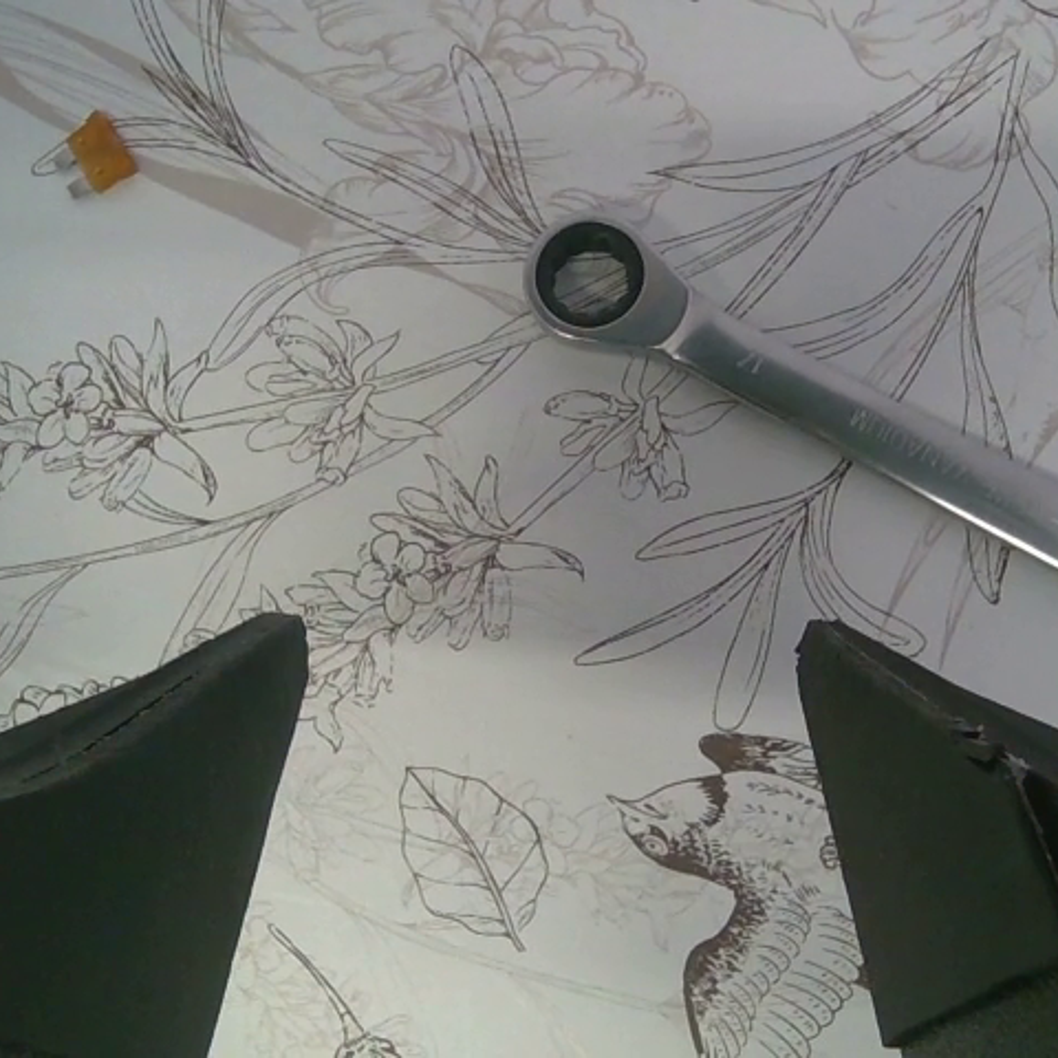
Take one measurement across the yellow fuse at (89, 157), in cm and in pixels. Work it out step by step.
True span ≈ 1.8 cm
Edges: (75, 133), (108, 188)
Span in the image = sqrt((108 - 75)^2 + (188 - 133)^2) = 64 px
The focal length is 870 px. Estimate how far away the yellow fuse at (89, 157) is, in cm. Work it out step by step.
Distance = focal length * true span / span in the image = 870 * 1.8 / 64 = 24.5 cm
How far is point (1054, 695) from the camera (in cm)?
20.0
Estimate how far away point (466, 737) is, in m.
0.212
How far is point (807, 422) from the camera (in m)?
0.205
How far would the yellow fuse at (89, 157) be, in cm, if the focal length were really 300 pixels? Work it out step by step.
Distance = focal length * true span / span in the image = 300 * 1.8 / 64 = 8.4 cm
